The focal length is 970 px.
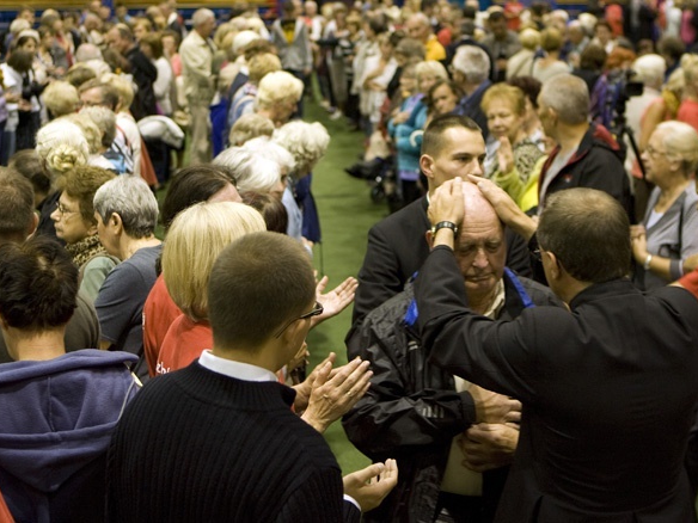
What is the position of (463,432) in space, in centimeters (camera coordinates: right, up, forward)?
(31, -47, 263)

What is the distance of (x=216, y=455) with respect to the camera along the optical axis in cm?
187

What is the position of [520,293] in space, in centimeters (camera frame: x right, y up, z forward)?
(50, -9, 280)

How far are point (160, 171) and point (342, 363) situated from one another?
15.6 feet

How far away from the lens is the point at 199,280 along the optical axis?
8.75 feet

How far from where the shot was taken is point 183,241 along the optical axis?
2710mm

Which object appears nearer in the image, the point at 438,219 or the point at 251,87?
the point at 438,219

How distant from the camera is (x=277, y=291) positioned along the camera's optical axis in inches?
75.7

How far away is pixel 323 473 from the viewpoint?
1.85 metres

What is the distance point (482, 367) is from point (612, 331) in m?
0.32

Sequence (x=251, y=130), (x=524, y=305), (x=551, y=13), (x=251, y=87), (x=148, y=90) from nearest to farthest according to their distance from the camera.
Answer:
(x=524, y=305) < (x=251, y=130) < (x=251, y=87) < (x=148, y=90) < (x=551, y=13)

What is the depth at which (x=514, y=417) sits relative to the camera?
2.60m

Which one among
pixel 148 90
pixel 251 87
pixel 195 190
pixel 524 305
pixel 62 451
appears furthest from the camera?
pixel 148 90

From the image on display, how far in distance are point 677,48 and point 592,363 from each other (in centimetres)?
935

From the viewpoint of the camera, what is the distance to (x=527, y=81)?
6.70 metres

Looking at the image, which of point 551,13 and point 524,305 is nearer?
point 524,305

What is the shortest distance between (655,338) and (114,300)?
2.02 metres

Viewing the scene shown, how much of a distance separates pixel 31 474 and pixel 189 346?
1.77 feet

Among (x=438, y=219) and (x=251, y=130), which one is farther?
(x=251, y=130)

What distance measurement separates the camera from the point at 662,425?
229cm

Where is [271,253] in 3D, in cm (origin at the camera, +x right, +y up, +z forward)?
(-16, 2, 195)

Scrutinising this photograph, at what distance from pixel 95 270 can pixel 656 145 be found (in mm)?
2909

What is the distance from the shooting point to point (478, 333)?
2.33 metres
